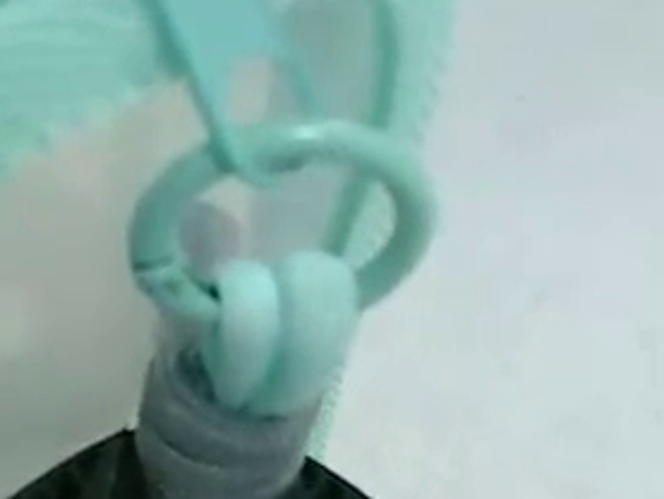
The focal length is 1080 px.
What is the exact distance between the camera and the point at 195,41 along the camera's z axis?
106 mm

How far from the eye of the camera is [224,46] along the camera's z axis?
0.349ft

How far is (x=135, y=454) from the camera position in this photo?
132 mm

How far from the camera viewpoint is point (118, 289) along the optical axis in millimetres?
331

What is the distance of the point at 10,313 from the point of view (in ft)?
1.061

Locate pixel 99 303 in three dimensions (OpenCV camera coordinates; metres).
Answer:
(-0.072, 0.016, 0.327)

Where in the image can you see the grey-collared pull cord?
(238, 325)

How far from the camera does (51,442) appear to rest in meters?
0.299

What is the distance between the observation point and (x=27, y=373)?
311 millimetres

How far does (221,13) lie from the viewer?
107 millimetres
